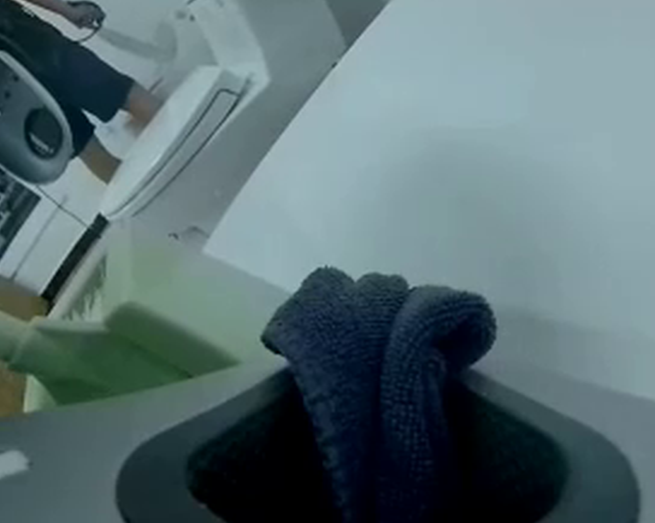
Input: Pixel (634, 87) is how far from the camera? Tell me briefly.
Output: Measured from the camera, pixel (634, 87) is 12.7cm away.
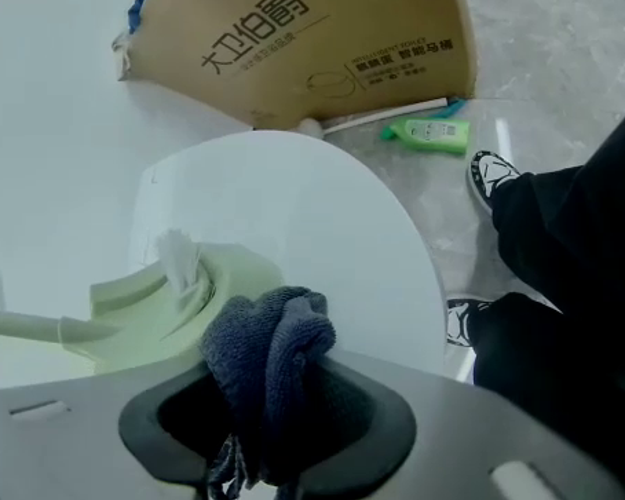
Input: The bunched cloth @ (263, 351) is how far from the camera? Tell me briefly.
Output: Measured from the camera, the bunched cloth @ (263, 351) is 8.2cm away.
